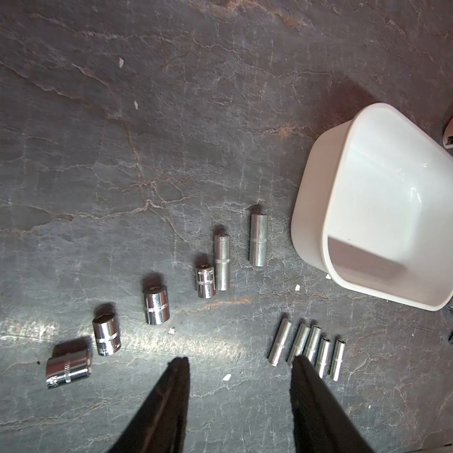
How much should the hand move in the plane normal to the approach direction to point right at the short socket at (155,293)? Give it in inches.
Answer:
Left 2.7 inches, down 2.0 inches
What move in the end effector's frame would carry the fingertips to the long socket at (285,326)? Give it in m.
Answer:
Right 0.051 metres, down 0.131 metres, forward 0.140 metres
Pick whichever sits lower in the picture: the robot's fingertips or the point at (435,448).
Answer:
The point at (435,448)
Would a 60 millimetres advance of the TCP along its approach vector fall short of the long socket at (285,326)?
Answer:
Yes
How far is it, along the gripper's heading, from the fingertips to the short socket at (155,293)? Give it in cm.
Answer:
9.7 centimetres
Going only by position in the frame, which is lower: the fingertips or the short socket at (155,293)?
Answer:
The fingertips
